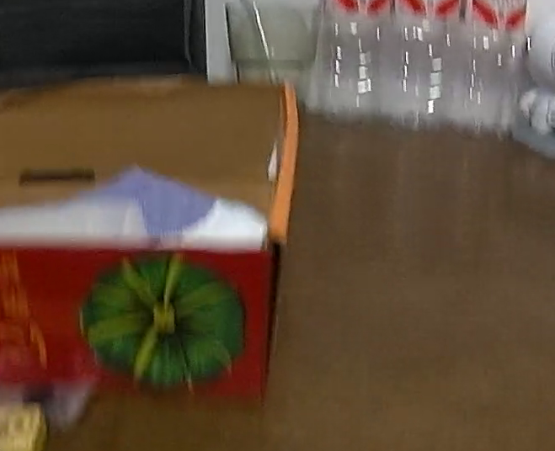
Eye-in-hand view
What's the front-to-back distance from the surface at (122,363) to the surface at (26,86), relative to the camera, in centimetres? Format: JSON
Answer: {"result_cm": 30.3}
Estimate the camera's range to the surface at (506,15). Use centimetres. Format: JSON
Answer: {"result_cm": 52.7}
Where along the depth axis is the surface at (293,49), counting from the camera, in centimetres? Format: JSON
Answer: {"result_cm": 57.2}
